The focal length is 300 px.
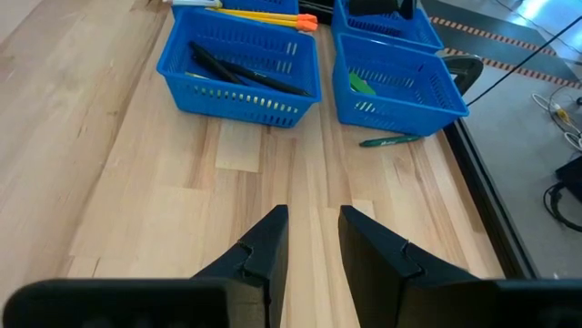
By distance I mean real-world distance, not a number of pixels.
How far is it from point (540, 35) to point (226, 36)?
4.10 metres

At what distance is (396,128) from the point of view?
36.2 cm

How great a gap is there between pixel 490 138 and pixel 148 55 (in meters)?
2.12

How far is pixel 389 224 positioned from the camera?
0.29 metres

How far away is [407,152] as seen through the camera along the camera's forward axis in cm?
35.9

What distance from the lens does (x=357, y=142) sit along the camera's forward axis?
0.35 metres

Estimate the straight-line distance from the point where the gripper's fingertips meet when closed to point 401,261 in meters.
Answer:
0.04

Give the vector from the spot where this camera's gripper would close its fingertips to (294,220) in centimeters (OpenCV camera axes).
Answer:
(-0.5, 3.2, 16.0)

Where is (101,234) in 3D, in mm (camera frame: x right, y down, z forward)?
(-143, 52, 224)

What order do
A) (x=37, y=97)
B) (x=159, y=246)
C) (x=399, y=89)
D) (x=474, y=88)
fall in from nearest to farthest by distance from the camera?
(x=159, y=246) < (x=37, y=97) < (x=399, y=89) < (x=474, y=88)

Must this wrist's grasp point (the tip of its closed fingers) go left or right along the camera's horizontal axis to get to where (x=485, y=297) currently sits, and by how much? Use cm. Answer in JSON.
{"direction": "right", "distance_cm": 1.6}

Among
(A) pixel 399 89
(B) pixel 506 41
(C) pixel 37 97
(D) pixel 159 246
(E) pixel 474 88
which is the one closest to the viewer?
(D) pixel 159 246

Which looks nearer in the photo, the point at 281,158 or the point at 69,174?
the point at 69,174

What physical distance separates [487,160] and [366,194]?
5.942 ft

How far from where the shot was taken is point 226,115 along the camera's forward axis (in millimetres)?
310

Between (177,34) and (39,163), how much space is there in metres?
0.17

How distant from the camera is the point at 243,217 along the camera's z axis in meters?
0.26

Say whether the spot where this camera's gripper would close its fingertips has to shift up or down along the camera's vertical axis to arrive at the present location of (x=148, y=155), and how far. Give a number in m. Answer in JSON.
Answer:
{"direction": "up", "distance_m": 0.028}

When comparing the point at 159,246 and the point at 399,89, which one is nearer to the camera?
the point at 159,246

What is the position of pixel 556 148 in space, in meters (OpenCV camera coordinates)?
(1.820, -0.114, 1.983)

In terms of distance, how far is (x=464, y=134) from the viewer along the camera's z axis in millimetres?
382

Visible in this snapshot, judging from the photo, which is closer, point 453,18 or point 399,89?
point 399,89

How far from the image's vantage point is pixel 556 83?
2.57m

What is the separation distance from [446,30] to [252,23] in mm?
2947

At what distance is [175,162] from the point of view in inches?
10.79

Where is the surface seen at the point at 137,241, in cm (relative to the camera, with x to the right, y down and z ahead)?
(-11.6, 5.9, 22.7)

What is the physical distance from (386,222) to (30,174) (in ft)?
1.03
